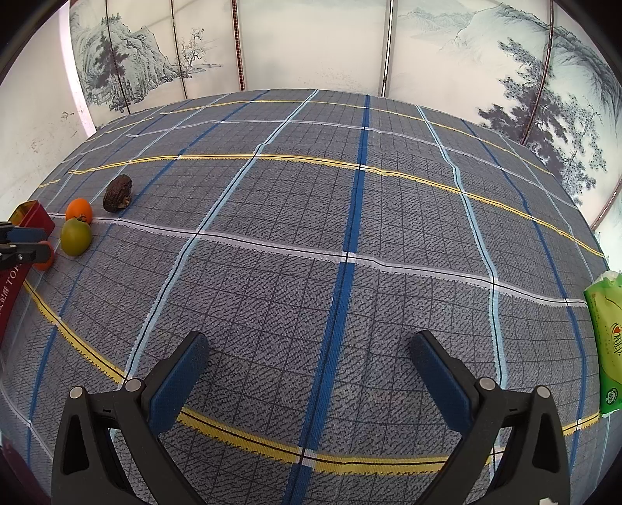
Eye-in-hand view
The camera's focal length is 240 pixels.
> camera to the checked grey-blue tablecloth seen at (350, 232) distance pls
0.156 m.
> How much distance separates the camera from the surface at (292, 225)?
0.160 m.
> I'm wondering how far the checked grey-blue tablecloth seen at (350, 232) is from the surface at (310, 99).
0.339 m.
